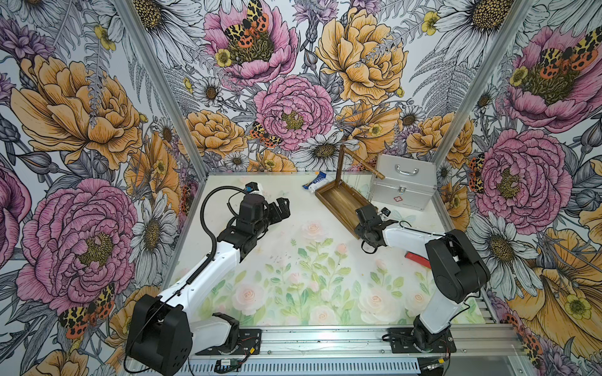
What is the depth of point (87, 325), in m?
0.610
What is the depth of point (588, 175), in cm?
57.1
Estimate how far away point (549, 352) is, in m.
0.667
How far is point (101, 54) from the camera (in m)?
0.651
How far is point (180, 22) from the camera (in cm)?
76.9
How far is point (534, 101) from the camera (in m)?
0.704
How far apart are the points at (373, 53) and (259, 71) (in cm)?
42.0
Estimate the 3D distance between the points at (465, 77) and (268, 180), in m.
0.951
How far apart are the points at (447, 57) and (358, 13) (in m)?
0.363
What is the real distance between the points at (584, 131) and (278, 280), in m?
0.963
